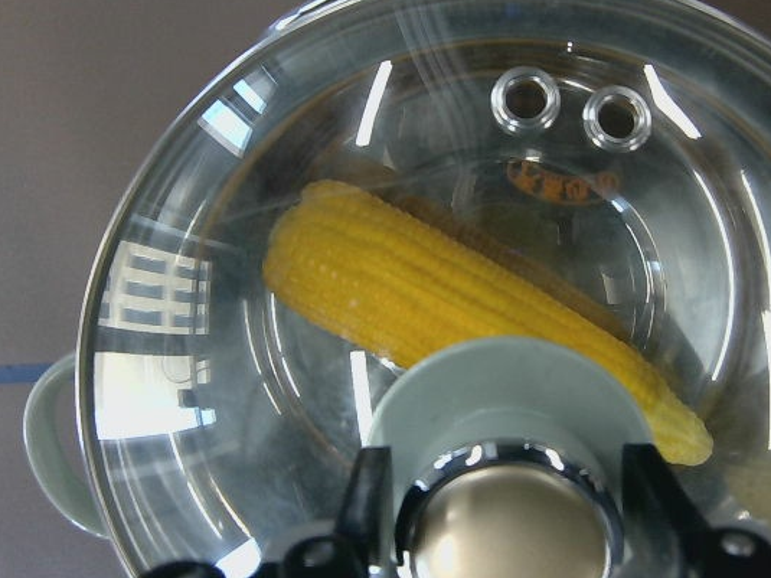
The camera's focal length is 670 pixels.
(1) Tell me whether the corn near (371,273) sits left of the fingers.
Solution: yep
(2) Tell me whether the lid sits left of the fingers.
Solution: nope
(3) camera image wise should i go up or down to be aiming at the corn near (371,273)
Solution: up
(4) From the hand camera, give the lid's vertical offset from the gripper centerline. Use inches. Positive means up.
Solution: 3.7
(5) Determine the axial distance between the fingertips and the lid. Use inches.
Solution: 1.9
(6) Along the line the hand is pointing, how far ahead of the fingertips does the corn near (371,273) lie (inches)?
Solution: 3.0
